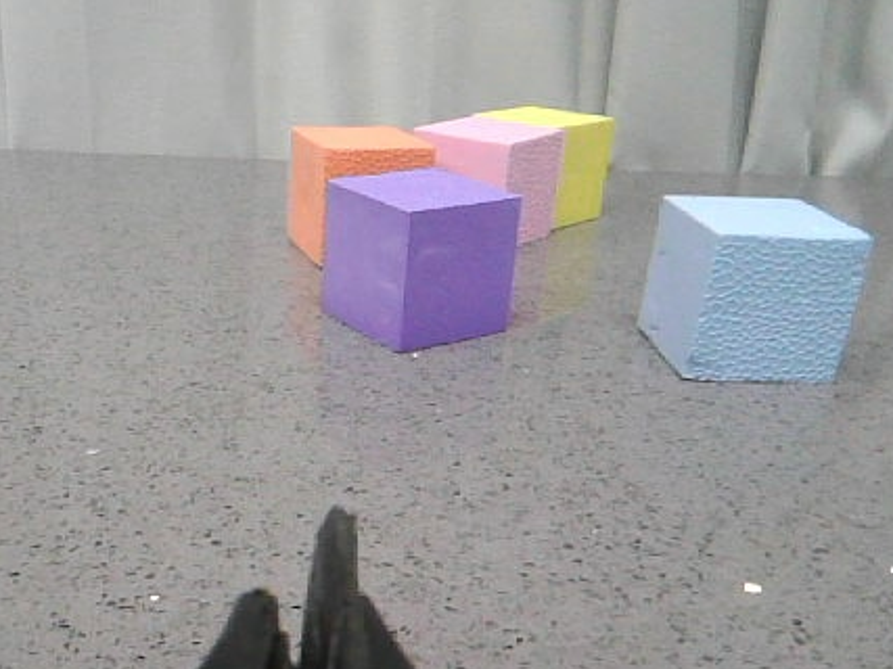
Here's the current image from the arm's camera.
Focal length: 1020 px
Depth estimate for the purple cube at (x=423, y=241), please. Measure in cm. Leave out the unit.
40.6
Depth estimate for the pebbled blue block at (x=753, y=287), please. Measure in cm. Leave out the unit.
39.0
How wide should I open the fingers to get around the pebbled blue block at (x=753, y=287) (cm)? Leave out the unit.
8.0
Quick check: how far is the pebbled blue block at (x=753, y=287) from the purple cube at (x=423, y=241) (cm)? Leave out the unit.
12.6
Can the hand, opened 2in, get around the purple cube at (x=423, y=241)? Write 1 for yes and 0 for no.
0
